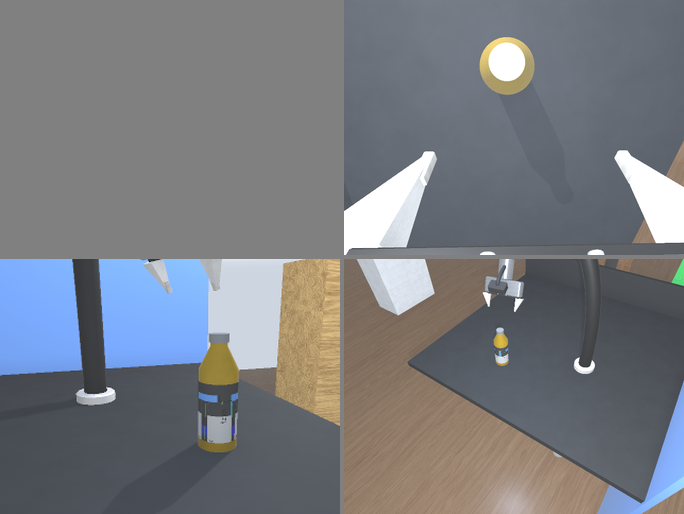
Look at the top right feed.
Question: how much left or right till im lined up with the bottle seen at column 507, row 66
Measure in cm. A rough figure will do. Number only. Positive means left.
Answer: 1

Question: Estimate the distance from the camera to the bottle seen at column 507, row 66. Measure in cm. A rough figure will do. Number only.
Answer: 15

